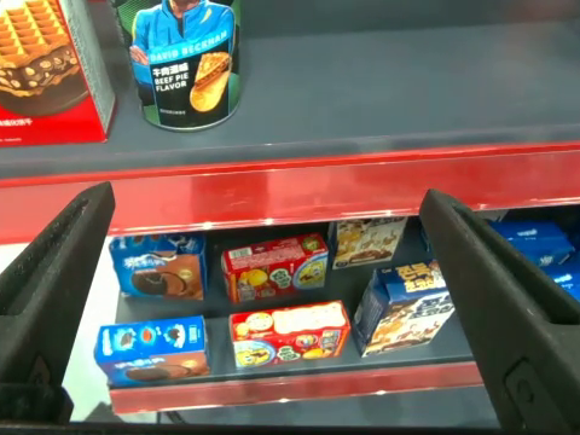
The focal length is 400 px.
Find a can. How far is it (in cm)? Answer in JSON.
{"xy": [180, 32], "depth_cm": 20.6}
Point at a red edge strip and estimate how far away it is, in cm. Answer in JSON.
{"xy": [384, 381], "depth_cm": 54.6}
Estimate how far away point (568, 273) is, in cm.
49.9
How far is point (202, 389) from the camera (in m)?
0.545
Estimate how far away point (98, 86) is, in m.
0.236
